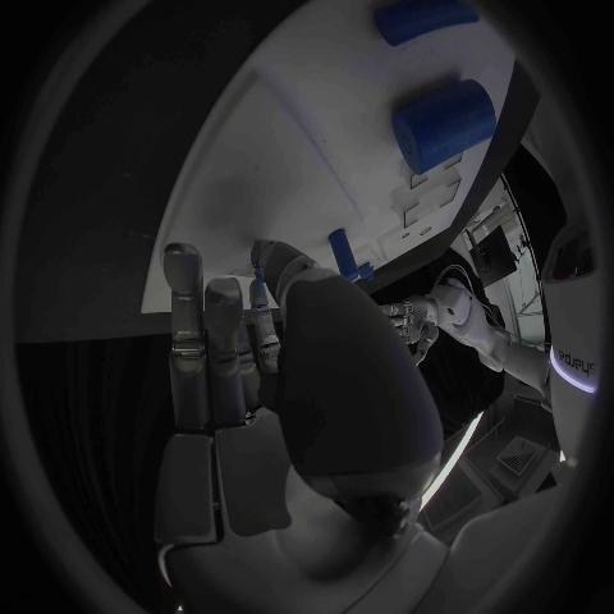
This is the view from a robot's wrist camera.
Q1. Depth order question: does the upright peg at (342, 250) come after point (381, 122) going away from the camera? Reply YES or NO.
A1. YES

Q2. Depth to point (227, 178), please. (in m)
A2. About 0.063 m

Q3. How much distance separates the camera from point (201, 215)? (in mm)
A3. About 73 mm

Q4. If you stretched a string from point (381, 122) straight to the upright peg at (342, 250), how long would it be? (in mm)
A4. About 91 mm

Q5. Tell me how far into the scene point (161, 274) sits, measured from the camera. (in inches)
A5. About 4.3 in

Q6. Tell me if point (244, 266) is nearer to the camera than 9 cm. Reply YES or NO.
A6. NO

